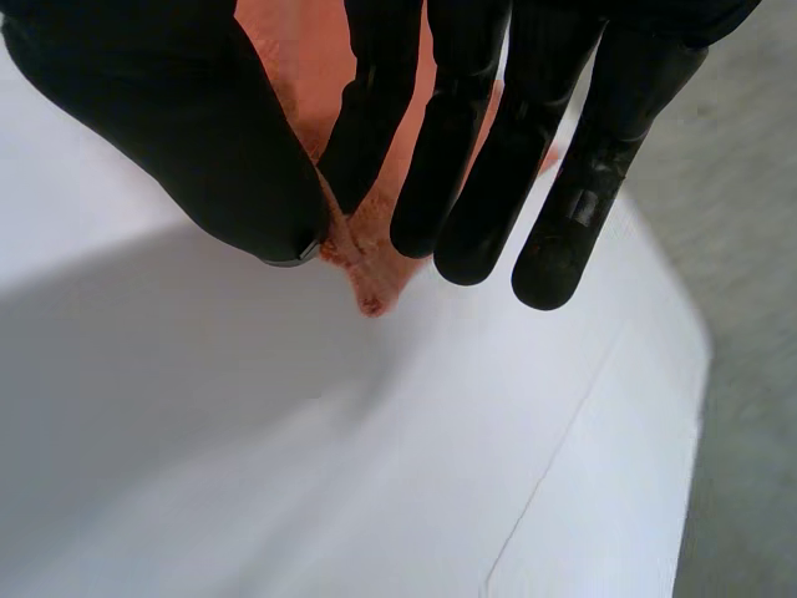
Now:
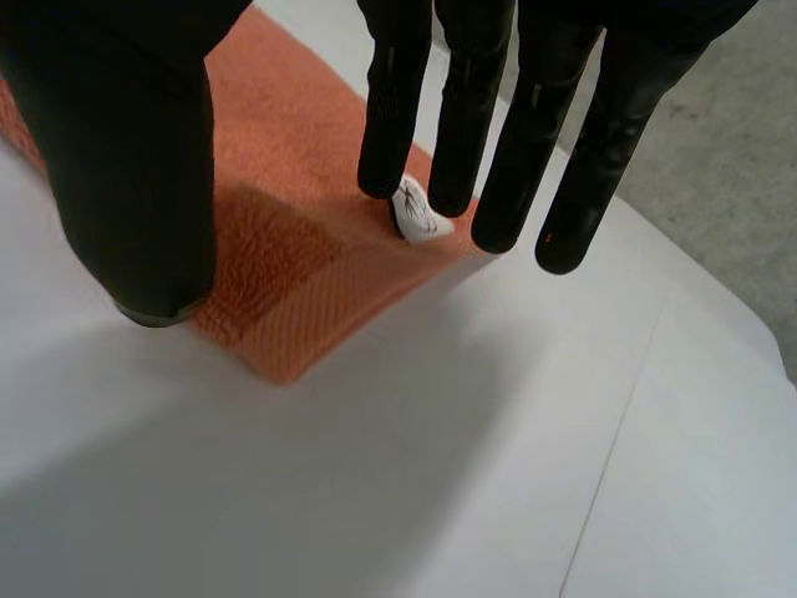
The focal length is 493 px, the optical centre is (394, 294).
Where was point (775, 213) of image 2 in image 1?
[757, 240]
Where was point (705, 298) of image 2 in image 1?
[661, 319]
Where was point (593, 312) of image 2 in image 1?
[540, 380]
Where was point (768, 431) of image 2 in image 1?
[659, 484]
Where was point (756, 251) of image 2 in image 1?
[727, 269]
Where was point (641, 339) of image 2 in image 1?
[577, 402]
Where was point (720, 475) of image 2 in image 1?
[597, 547]
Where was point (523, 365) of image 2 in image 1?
[455, 470]
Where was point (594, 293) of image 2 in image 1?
[548, 352]
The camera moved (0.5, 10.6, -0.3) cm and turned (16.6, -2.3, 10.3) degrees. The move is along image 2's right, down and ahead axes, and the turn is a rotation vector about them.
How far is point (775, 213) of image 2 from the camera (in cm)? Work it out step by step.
Same point in image 1: (757, 240)
Lens distortion: small
With the camera's turn undone = (757, 240) rotated by (-16.6, 2.3, -10.3) degrees = (782, 316)
Disparity in y = 316 − 213 = 103 px
Pixels from centre = 316 − 294 = 22 px
Depth = (focal length × move down − pixels from centre × move ahead) ÷ disparity = (493 × 10.6 − 22 × (-0.3)) ÷ 103 = (5225.8 − (-6.6)) ÷ 103 = 5232.4 ÷ 103 = 50.8 cm
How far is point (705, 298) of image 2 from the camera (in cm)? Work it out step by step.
Same point in image 1: (661, 319)
Lens distortion: small
With the camera's turn undone = (661, 319) rotated by (-16.6, 2.3, -10.3) degrees = (713, 415)
Disparity in y = 415 − 298 = 117 px
Pixels from centre = 415 − 294 = 121 px
Depth = (focal length × move down − pixels from centre × move ahead) ÷ disparity = (493 × 10.6 − 121 × (-0.3)) ÷ 117 = (5225.8 − (-36.3)) ÷ 117 = 5262.1 ÷ 117 = 45.0 cm
